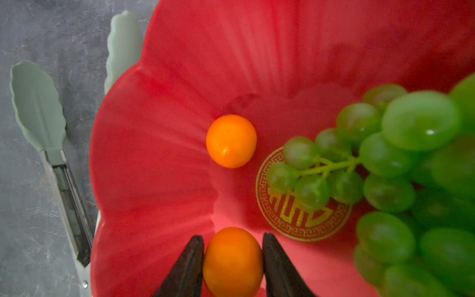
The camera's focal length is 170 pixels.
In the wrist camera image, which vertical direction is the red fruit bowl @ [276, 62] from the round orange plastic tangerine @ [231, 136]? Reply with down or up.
up
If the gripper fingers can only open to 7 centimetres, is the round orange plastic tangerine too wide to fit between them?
no
